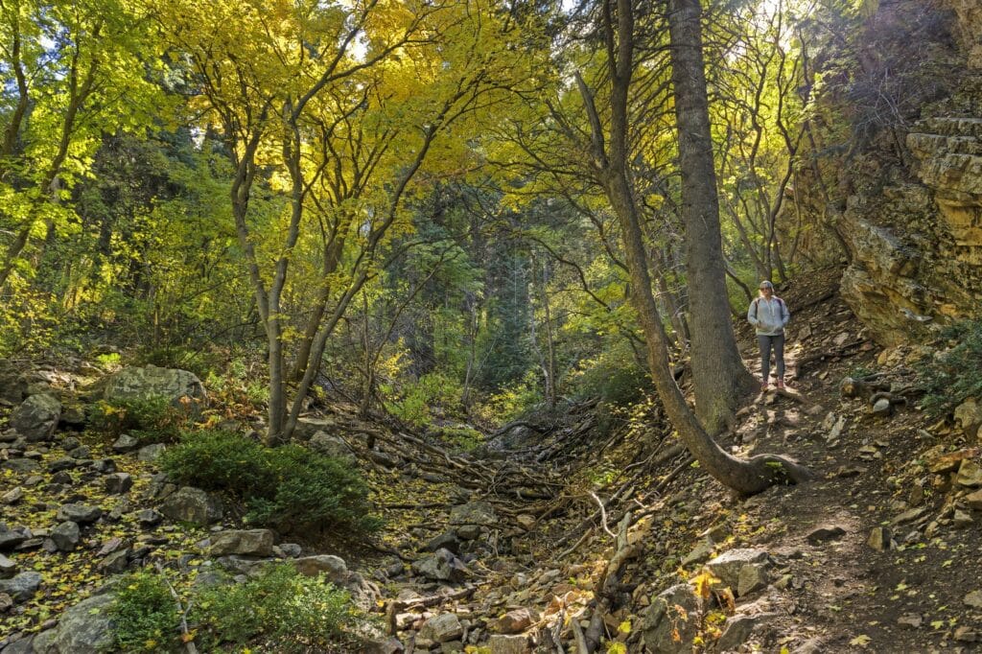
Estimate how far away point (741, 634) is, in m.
2.66
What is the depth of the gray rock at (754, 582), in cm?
293.9
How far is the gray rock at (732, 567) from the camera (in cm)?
309.0
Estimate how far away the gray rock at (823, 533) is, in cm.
321.3
